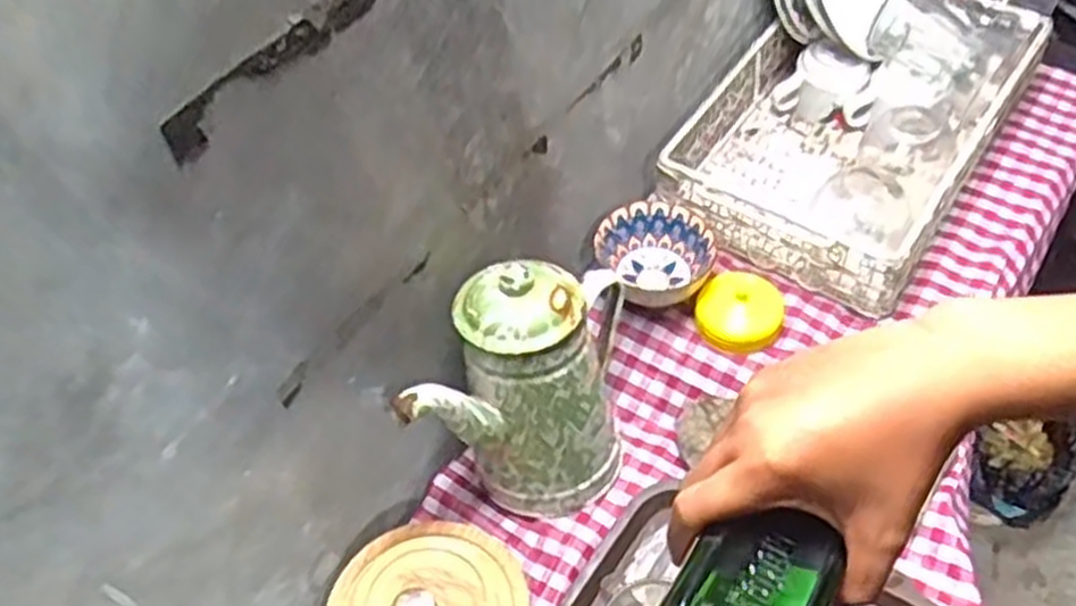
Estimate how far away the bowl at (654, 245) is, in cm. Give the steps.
Opposite edges: (593, 252), (717, 252)
Physical span ≈ 11.8 cm
Span in pixels = 717 - 593 = 124 px
Focal length ≈ 890 px
Depth = focal length · physical span / span in pixels = 890 · 11.8 / 124 = 84.7 cm
